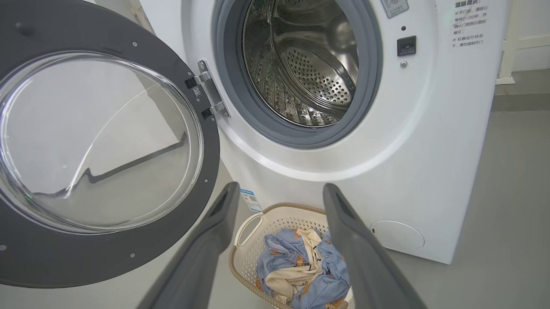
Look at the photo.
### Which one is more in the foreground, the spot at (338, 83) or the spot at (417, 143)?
The spot at (417, 143).

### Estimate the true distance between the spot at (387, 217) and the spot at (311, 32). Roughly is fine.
Approximately 21 inches.

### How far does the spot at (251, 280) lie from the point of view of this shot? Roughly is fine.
Approximately 20 inches.

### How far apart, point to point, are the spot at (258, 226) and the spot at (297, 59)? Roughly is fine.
Approximately 21 inches.

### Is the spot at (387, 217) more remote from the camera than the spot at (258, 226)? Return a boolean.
False

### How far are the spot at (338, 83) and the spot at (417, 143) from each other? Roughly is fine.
Approximately 16 inches.

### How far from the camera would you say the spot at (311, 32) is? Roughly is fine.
Approximately 24 inches.

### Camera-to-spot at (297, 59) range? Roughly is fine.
Approximately 27 inches.

